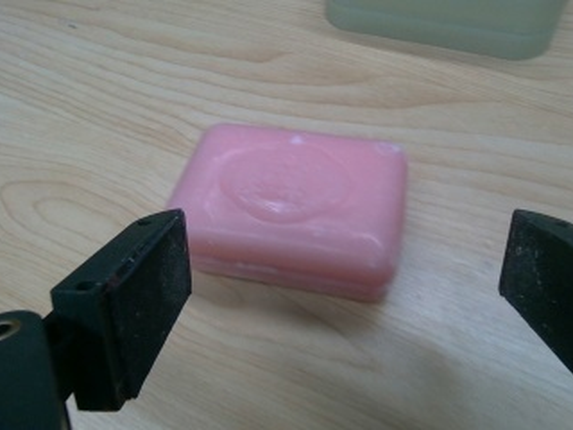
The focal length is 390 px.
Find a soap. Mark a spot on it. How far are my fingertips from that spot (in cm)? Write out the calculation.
Where the fingertips would meet: pixel (343, 237), depth ≈ 11.2 cm
Soap: pixel (292, 210), depth ≈ 13.0 cm
Ahead = object depth - fingertip depth = 13.0 - 11.2 = 1.8 cm
Right of the fingertips ≈ -1.5 cm
Down from the fingertips ≈ -0.8 cm
Distance = √(ahead² + right² + down²) = √(1.8² + (-1.5)² + (-0.8)²) = 2.5 cm
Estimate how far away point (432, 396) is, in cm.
11.8
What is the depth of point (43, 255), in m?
0.152
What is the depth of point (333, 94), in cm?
19.1
